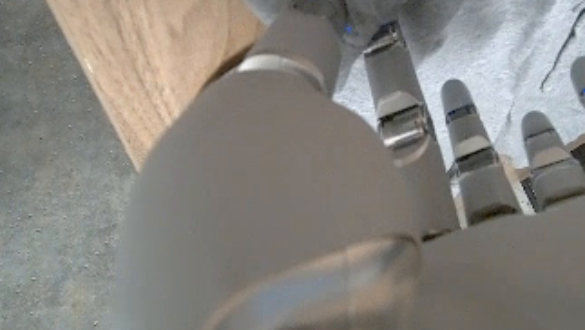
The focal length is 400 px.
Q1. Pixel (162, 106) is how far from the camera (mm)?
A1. 161

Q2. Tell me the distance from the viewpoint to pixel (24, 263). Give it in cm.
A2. 104.8

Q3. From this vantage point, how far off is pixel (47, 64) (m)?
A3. 1.244

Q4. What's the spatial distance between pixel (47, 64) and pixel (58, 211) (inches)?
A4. 15.7

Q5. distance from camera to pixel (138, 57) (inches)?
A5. 5.3

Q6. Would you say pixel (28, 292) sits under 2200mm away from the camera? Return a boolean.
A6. true

